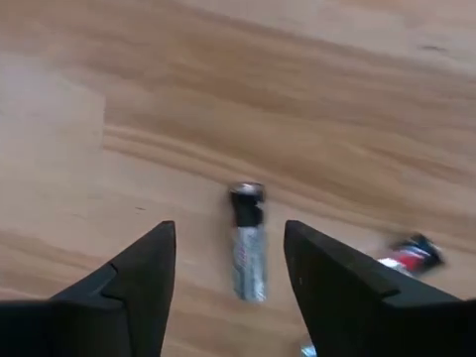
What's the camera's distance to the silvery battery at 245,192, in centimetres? 12.6
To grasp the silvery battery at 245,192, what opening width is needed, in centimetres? 1.3
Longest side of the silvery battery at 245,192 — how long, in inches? 2.0
